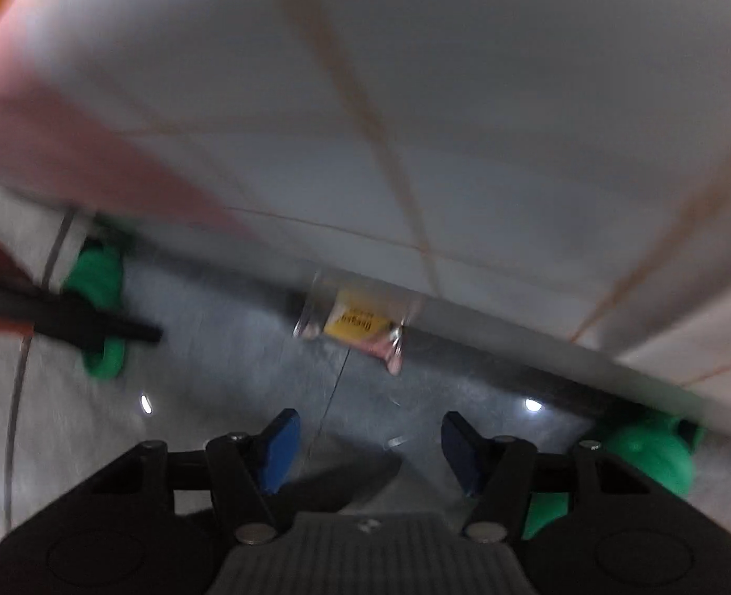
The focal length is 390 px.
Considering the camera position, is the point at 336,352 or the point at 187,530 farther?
the point at 336,352

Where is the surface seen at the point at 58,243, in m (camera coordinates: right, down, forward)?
(-0.714, -0.142, 0.705)

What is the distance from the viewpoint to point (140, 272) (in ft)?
1.894

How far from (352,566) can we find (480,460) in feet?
0.204

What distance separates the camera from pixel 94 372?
1.696ft

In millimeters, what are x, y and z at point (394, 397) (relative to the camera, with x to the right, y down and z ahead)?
(32, 110, 422)

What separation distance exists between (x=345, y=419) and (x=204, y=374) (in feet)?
0.698

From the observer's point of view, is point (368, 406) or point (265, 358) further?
point (265, 358)

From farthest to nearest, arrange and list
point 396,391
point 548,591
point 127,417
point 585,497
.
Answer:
1. point 127,417
2. point 396,391
3. point 585,497
4. point 548,591

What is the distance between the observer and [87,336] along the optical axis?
451mm

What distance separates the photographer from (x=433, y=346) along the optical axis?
16.47 inches

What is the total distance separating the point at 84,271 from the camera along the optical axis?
53.8 cm

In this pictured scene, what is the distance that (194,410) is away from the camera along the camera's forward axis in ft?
1.620

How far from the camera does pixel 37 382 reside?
645 mm

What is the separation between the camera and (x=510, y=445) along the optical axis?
91 millimetres

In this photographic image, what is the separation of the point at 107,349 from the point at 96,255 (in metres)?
0.173

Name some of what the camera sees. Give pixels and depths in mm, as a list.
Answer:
- yellow label (357,322): 411 mm

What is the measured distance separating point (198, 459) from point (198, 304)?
48.7 cm
